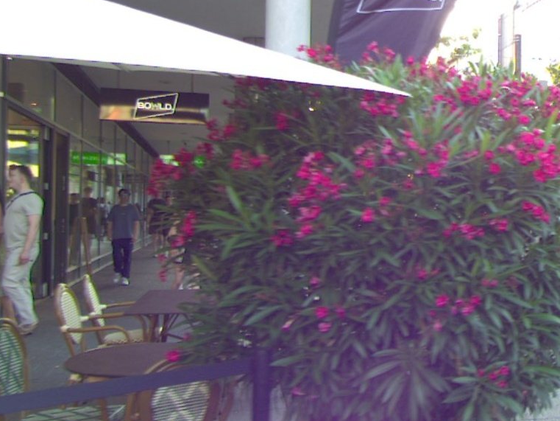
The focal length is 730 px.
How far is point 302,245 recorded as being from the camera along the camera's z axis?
96.3 inches

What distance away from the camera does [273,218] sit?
2457mm

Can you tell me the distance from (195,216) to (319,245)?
54 centimetres

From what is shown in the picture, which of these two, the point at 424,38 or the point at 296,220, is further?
the point at 424,38

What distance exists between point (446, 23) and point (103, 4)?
2.18 m

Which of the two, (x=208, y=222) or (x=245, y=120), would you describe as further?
(x=245, y=120)

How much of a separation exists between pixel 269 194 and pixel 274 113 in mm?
279

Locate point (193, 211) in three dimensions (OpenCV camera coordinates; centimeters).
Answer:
(-30, 0, 278)

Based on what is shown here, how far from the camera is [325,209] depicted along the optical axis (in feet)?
8.02

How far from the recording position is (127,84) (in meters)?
16.1

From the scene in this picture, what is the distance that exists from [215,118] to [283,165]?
1.69ft

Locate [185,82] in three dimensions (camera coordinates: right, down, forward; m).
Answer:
(-1.87, -2.53, 15.70)

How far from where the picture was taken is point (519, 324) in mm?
8915

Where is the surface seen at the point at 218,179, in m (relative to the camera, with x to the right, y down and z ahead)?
(-0.20, -0.10, 2.63)

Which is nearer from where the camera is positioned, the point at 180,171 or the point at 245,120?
the point at 245,120

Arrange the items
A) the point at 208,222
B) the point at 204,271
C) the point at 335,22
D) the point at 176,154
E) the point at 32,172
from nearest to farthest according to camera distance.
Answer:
the point at 208,222 < the point at 204,271 < the point at 176,154 < the point at 335,22 < the point at 32,172

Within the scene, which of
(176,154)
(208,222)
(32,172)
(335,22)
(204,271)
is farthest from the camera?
(32,172)

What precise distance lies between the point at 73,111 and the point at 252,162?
64.2ft

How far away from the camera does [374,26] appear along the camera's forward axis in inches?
157

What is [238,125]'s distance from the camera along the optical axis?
9.00 ft

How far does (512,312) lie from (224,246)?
28.0ft

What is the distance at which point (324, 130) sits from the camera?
2.67 metres

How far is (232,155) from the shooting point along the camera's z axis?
2744 millimetres
